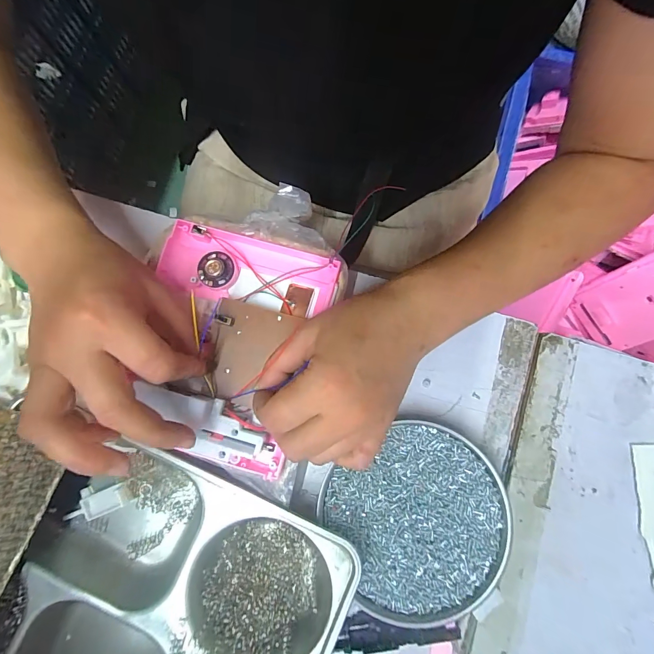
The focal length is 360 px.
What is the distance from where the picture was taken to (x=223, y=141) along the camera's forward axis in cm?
37.7

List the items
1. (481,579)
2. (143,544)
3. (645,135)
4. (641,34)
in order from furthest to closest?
(143,544), (481,579), (645,135), (641,34)

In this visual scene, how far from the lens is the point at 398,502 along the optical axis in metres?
0.272

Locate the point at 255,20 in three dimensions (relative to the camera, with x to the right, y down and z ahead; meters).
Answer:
(-0.072, -0.308, 0.361)

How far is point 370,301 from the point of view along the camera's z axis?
0.223 metres

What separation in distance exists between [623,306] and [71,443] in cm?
71.7

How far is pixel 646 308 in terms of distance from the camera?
1.824 feet

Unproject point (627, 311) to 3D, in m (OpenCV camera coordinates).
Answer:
(0.474, -0.025, 0.567)

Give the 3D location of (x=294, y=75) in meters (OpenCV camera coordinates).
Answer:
(-0.036, -0.273, 0.390)

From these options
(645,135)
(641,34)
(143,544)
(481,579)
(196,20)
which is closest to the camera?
(641,34)

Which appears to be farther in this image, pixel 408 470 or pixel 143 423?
pixel 408 470

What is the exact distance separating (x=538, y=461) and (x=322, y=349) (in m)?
0.199

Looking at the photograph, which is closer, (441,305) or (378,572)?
(441,305)

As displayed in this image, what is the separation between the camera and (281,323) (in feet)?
0.882

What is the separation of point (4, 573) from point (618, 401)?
458mm

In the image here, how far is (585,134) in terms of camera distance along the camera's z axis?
0.253 m

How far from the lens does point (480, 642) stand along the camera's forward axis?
0.848ft

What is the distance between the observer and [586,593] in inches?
10.32

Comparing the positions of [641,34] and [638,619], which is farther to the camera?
[638,619]

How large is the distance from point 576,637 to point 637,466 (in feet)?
0.429

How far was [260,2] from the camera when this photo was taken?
0.355 metres

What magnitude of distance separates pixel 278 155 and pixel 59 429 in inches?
14.04

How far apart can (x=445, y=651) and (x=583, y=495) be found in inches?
6.02
